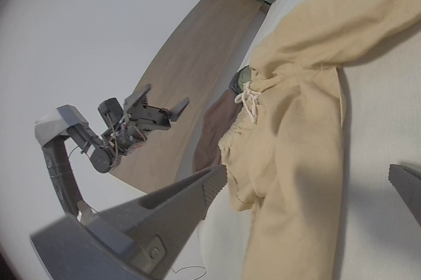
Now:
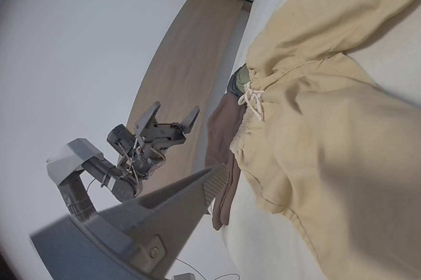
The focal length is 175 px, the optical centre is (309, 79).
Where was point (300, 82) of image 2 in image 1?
[294, 91]
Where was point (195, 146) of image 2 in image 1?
[189, 136]
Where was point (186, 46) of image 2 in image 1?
[199, 37]
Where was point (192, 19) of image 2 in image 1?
[209, 12]
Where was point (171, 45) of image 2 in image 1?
[184, 33]
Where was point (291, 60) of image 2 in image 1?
[289, 66]
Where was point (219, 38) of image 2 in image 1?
[232, 34]
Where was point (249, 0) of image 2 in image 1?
[268, 3]
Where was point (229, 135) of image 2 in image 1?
[221, 131]
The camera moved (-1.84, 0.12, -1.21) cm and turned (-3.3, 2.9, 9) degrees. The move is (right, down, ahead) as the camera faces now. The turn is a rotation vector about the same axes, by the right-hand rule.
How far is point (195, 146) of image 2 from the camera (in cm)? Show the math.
Match in image 1: (189, 136)
Lens distortion: too large to triangulate
Depth by eye ~ 78.9 cm
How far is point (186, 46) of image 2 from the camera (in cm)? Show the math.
Match in image 1: (199, 37)
Lens distortion: too large to triangulate
Depth by eye ~ 91.7 cm
